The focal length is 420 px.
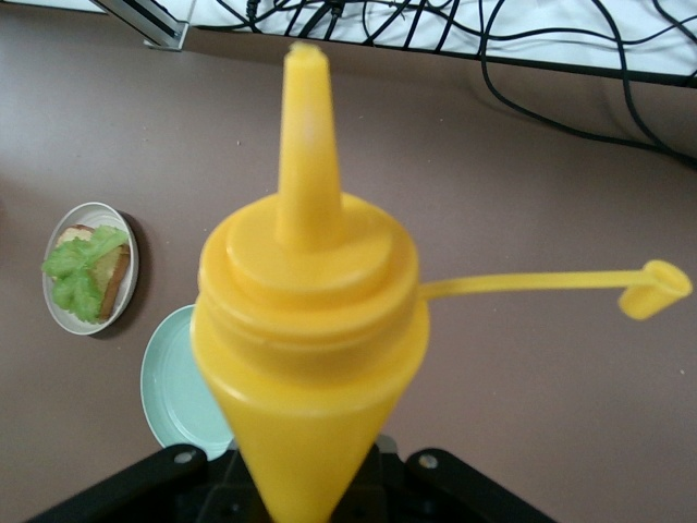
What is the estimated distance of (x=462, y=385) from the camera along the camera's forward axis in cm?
42.7

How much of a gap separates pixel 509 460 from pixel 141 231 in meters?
0.57

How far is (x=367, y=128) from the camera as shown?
49.7cm

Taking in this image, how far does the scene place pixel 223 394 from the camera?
79 mm

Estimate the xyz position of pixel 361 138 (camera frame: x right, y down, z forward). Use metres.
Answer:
(0.011, -0.147, 0.499)

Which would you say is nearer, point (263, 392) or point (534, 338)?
point (263, 392)

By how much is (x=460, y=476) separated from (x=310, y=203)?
0.254 feet

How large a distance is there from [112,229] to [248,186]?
22.6cm

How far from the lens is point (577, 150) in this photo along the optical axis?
1.335 feet

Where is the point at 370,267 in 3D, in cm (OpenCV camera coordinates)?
(0.4, 0.1, 7.6)

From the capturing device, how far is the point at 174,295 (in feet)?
1.93

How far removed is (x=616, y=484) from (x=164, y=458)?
1.340 feet

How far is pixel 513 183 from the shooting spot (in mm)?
427

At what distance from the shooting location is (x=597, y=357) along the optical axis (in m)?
0.38

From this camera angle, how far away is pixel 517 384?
0.41 meters

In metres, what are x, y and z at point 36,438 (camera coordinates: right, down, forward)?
(-0.506, 0.282, 0.671)

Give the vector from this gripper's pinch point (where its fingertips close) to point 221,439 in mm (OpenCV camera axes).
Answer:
(-152, 161, 362)

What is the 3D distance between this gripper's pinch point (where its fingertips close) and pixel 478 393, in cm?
30.0

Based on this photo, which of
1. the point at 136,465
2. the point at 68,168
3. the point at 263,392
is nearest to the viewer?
the point at 263,392

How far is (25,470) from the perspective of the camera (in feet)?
2.21

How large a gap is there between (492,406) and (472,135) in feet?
0.92

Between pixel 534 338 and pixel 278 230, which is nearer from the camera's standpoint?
pixel 278 230

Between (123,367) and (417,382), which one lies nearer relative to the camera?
(417,382)

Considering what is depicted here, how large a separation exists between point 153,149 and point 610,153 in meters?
0.60

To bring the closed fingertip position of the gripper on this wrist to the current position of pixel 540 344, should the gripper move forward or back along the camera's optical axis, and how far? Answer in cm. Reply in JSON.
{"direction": "forward", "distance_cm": 23.9}

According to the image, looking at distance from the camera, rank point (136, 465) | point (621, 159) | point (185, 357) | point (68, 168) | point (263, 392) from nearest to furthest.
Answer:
1. point (263, 392)
2. point (136, 465)
3. point (621, 159)
4. point (185, 357)
5. point (68, 168)

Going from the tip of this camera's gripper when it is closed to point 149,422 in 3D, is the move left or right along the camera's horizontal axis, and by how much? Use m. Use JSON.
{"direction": "left", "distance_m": 0.254}
